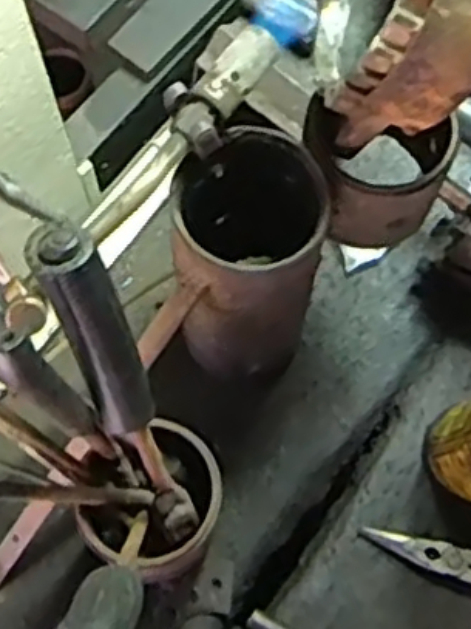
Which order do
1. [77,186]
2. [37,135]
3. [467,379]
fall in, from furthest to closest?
[77,186], [37,135], [467,379]

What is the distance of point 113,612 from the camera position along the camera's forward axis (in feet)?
1.272

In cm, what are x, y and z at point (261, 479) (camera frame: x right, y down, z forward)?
(2.1, 12.6, 69.0)

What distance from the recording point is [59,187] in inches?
37.67

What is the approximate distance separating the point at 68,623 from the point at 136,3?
0.812m

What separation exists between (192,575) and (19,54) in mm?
438

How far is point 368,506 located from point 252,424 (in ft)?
0.350

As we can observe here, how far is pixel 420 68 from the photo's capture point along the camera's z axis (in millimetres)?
409

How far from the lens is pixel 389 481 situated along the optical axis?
26.84 inches

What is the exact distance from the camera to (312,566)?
666 mm

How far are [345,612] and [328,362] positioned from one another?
0.185 meters

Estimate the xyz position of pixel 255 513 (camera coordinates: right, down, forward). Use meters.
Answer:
(0.016, 0.148, 0.675)

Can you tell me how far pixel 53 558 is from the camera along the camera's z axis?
2.190 feet

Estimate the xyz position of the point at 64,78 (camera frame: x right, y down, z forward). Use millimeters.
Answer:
(-272, -377, 1441)

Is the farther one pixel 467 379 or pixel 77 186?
pixel 77 186

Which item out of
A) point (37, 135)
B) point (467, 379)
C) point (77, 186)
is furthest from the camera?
point (77, 186)

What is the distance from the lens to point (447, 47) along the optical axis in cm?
40.0

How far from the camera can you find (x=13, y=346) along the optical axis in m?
0.340

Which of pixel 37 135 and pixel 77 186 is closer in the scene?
pixel 37 135

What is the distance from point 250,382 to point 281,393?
0.026m

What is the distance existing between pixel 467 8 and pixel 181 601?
1.430 ft

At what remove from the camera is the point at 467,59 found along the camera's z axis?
0.404 m
